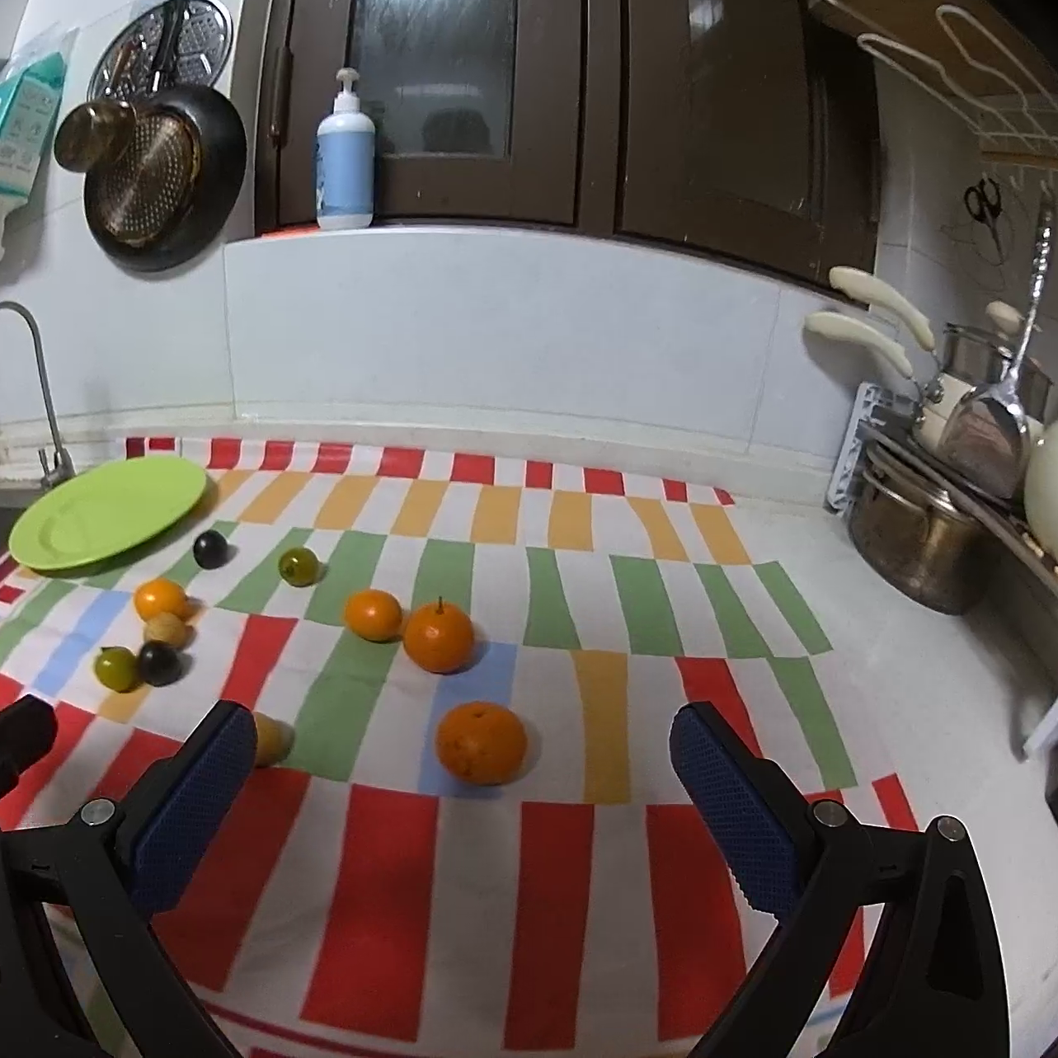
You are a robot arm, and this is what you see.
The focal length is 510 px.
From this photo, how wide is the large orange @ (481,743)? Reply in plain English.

41 millimeters, roughly.

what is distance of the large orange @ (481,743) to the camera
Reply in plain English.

207 millimeters from the camera.

